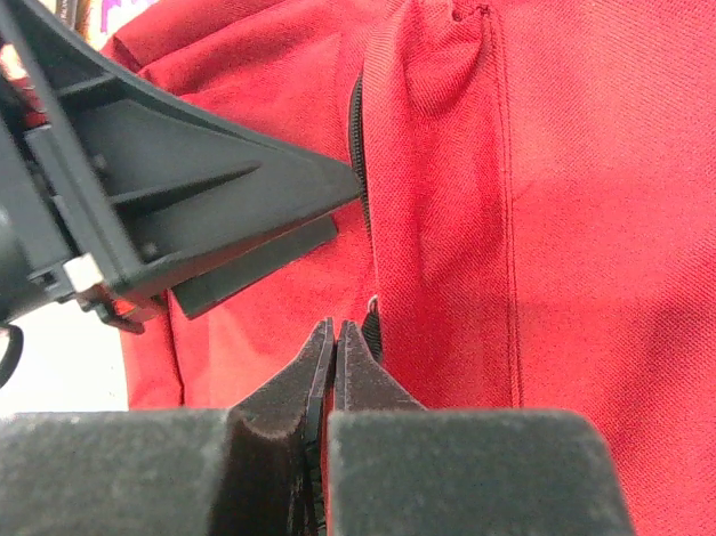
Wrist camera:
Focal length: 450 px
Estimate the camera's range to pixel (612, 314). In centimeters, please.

Estimated at 16.7 cm.

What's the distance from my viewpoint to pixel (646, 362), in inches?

Estimated at 6.3 in.

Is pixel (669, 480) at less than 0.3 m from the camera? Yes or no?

Yes

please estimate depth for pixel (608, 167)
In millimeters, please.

That's 160 mm.

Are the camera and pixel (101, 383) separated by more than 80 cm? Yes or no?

No

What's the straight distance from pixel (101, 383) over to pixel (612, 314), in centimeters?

It's about 43.5 cm.

